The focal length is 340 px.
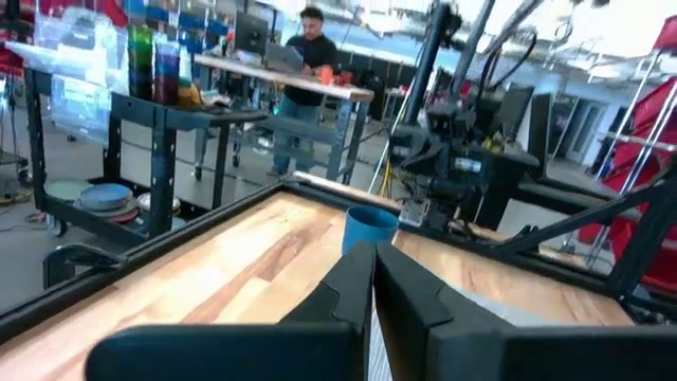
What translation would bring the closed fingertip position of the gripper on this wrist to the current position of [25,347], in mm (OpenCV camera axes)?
(-314, 128, 217)

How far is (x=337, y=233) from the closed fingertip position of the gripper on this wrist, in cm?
65.1

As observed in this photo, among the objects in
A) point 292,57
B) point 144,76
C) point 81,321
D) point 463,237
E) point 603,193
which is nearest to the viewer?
point 81,321

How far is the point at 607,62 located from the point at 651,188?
4.918 metres

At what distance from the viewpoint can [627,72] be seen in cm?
427.2

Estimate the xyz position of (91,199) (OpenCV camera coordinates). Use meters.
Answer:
(-1.583, 0.031, 2.149)

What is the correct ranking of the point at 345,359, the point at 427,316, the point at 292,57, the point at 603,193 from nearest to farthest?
the point at 345,359 → the point at 427,316 → the point at 603,193 → the point at 292,57

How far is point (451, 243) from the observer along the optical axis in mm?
840

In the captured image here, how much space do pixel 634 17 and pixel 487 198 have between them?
4.563 m

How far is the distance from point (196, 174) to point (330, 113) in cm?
155.0

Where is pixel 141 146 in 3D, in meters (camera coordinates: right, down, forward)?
(-2.150, -0.517, 3.654)

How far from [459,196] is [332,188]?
39.0cm

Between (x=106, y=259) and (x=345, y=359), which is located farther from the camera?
(x=106, y=259)

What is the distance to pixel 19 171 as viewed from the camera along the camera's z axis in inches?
118.74

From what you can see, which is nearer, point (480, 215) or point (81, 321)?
point (81, 321)

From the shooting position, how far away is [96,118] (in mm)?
1793

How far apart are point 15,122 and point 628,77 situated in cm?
706.1

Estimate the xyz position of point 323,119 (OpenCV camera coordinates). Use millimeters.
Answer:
(-197, -820, 3722)

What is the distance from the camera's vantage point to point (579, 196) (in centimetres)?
129.9

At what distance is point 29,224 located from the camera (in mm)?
2331

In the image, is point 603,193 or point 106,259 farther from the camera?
point 603,193

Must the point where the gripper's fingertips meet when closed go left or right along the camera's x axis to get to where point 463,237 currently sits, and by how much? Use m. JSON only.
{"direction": "right", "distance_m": 0.297}

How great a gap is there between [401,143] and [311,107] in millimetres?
3165

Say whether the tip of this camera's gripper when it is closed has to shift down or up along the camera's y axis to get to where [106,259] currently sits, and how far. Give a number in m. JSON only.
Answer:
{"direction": "down", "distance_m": 0.063}

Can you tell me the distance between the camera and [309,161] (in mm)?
3681

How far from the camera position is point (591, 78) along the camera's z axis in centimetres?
440.8

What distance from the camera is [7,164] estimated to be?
3.094 meters
